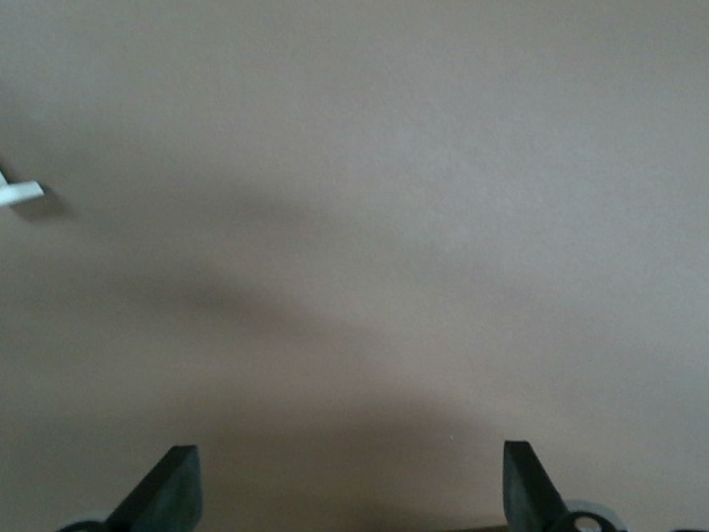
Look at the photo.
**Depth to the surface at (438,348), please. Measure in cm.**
34.7 centimetres.

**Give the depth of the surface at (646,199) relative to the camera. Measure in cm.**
34.1 centimetres.

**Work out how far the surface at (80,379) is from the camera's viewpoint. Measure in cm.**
33.2 centimetres.

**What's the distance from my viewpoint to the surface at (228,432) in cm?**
34.6 centimetres.

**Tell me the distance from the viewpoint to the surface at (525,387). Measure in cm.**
35.8 centimetres.

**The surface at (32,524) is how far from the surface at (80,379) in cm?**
10.5 centimetres.

